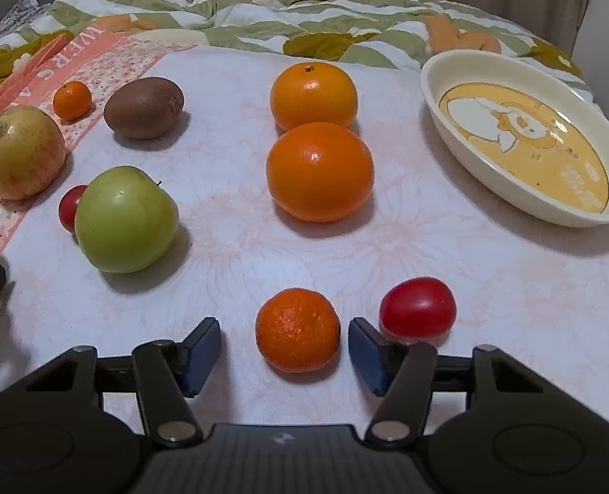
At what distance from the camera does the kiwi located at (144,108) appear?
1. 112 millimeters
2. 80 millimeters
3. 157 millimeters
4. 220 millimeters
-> 4.
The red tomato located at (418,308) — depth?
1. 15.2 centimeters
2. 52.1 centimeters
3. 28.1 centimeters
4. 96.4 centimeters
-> 1.
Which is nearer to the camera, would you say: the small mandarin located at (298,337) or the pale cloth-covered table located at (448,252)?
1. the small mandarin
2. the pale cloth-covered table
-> 1.
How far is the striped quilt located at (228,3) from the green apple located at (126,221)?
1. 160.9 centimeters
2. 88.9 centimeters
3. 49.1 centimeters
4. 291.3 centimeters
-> 2.
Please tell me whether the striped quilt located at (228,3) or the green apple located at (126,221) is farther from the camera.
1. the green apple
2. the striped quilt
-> 2.
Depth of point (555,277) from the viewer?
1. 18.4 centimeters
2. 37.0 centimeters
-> 1.
